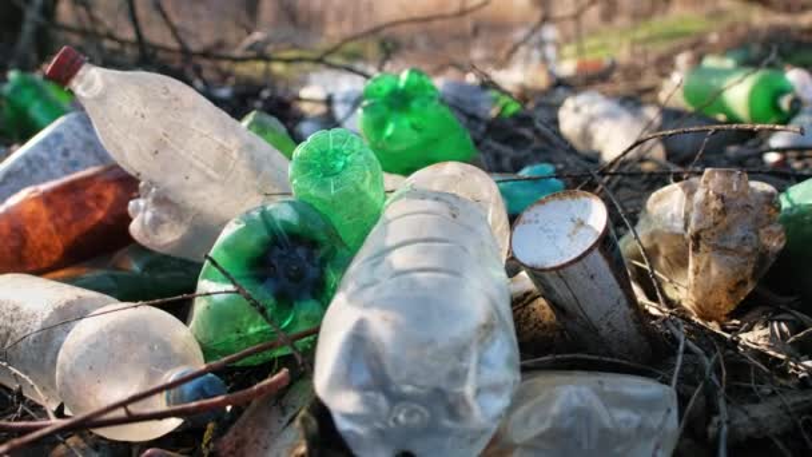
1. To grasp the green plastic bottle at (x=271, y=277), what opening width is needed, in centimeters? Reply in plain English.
Width-wise, the green plastic bottle at (x=271, y=277) comes in at 9.1 centimeters.
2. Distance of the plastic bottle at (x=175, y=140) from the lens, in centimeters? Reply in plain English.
Looking through the camera, the plastic bottle at (x=175, y=140) is about 106.3 centimeters away.
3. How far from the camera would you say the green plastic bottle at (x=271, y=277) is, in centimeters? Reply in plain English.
The distance between the lens and the green plastic bottle at (x=271, y=277) is 89.9 centimeters.
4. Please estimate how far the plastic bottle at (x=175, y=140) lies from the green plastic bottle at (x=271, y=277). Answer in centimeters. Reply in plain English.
Measured in 3D, the distance from the plastic bottle at (x=175, y=140) to the green plastic bottle at (x=271, y=277) is 21.7 centimeters.
